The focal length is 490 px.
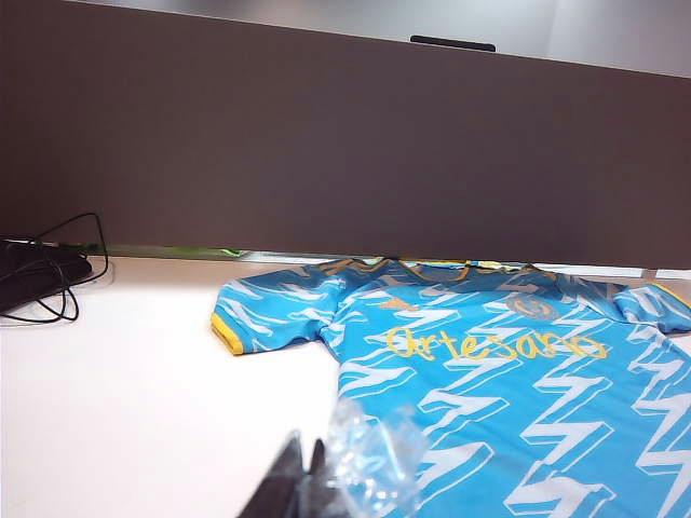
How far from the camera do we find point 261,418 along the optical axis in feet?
1.363

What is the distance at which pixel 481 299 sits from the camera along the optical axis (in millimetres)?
701

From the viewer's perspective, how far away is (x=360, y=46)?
0.664 m

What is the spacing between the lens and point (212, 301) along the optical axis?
621 mm

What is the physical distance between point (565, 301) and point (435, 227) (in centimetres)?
22.3

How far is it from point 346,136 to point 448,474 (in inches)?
19.36

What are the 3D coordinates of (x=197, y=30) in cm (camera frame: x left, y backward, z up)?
(20.3, -63.5, 29.6)

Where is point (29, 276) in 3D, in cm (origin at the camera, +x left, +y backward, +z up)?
(39.6, -60.0, -2.0)

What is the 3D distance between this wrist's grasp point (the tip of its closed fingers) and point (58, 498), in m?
0.313

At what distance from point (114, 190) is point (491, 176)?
1.840ft

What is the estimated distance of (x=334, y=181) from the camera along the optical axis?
73.8 centimetres

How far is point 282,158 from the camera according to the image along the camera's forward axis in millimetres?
713

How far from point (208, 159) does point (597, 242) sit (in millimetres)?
645

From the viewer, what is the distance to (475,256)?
0.821 metres

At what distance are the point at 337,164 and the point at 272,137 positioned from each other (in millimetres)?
101

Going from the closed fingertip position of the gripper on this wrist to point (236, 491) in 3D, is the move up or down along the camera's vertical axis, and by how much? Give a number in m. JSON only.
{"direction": "down", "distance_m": 0.123}

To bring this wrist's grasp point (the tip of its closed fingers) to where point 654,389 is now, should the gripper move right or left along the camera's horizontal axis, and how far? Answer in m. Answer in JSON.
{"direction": "right", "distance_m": 0.323}

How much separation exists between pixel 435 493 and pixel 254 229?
19.96 inches

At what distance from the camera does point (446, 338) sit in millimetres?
577

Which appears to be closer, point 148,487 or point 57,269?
point 148,487

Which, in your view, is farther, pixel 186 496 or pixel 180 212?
pixel 180 212

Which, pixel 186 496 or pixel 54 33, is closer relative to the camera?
pixel 186 496

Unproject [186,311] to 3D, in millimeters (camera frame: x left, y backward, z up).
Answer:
(201, -587, -61)

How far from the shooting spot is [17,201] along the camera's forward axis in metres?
0.696

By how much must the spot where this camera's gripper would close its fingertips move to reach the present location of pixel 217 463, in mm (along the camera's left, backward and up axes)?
(92, -269, -112)
